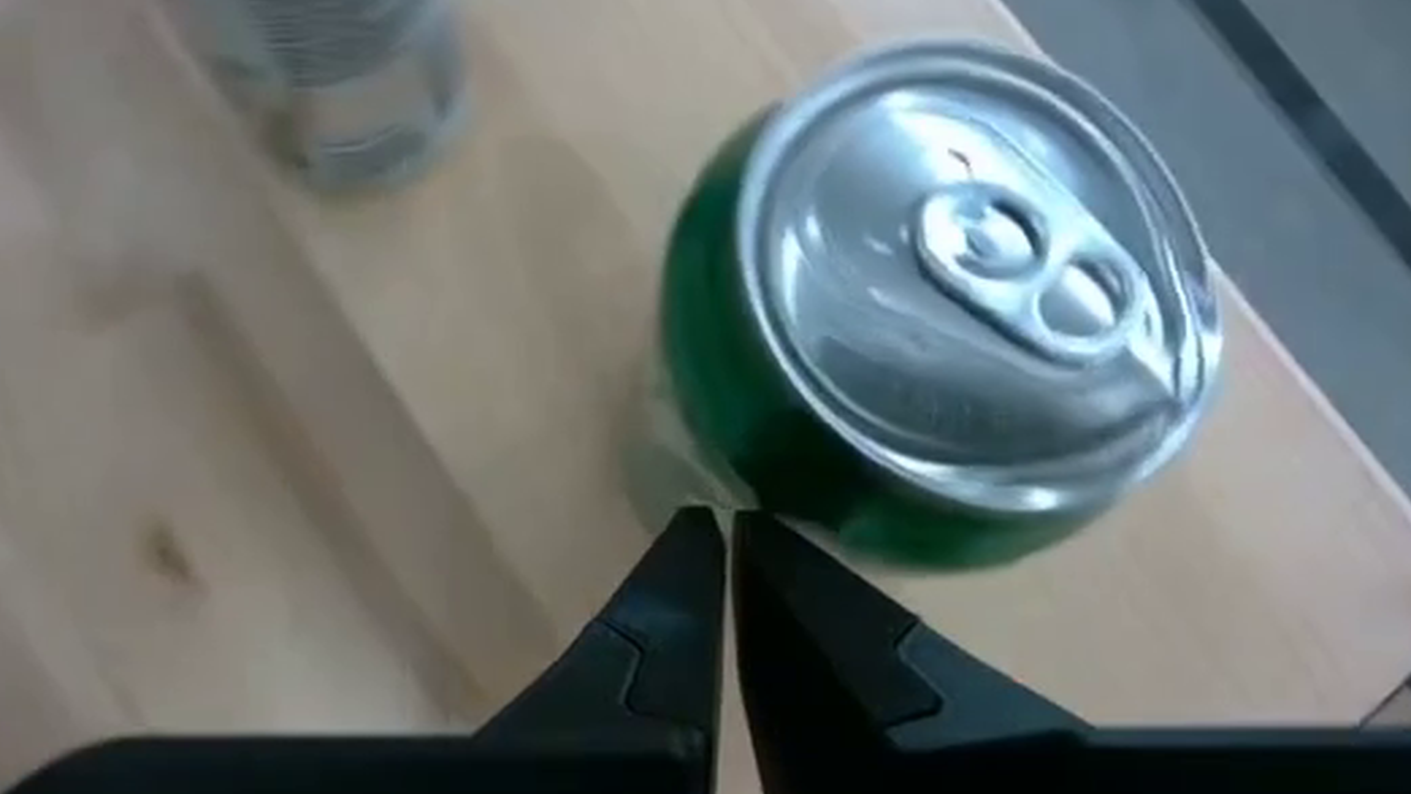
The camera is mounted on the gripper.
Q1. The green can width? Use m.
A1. Approximately 0.068 m.

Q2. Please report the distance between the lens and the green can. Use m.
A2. Approximately 0.098 m.

